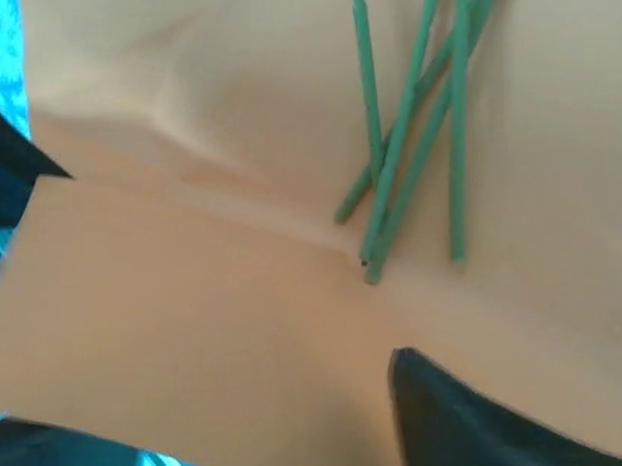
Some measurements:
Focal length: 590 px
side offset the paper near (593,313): 11.1 centimeters right.
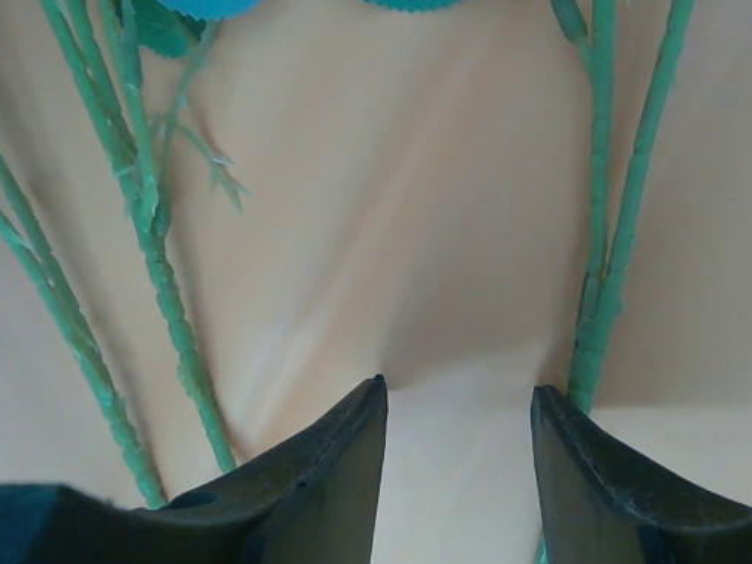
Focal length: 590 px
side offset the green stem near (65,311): 11.8 centimeters left.
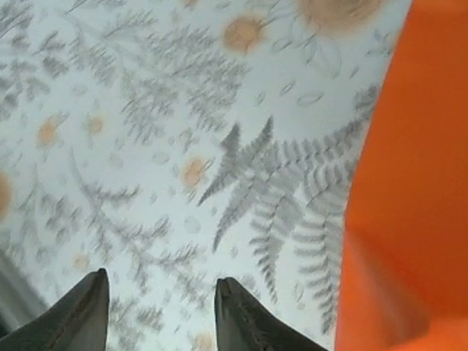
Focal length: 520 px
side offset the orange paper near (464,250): 13.2 centimeters right.
